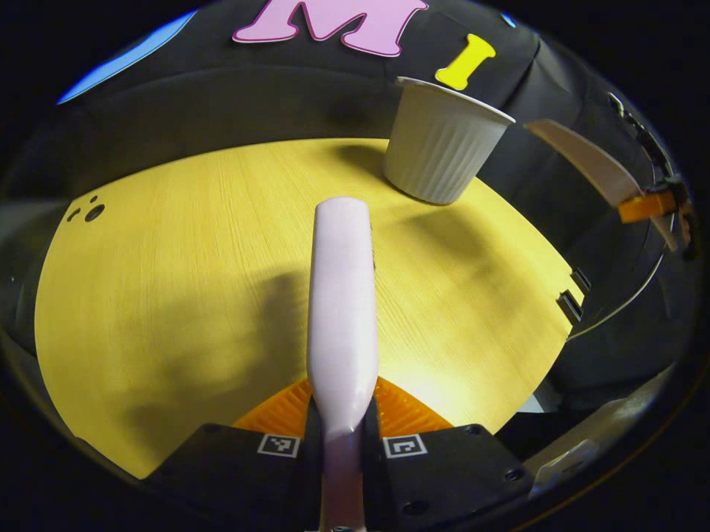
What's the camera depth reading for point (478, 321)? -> 28.1 cm
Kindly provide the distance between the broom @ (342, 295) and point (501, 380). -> 27.5 cm
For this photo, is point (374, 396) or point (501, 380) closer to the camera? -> Point (374, 396)
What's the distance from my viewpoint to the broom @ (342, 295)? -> 12.5 cm
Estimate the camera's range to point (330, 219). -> 15.0 cm
